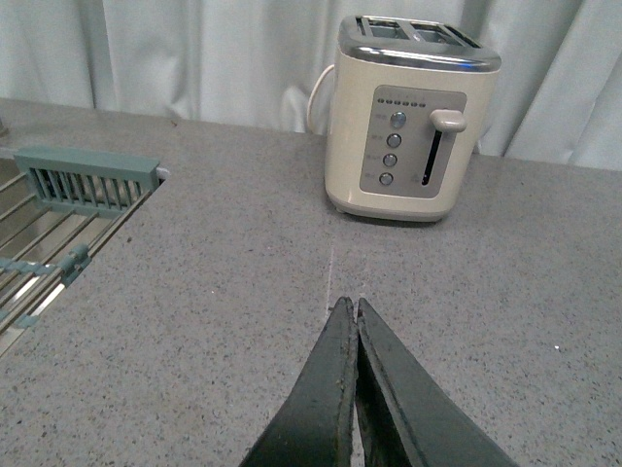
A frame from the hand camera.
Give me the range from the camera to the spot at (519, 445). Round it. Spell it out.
twenty-five centimetres
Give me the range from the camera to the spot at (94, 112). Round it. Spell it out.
sixty-eight centimetres
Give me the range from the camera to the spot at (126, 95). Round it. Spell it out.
sixty-six centimetres
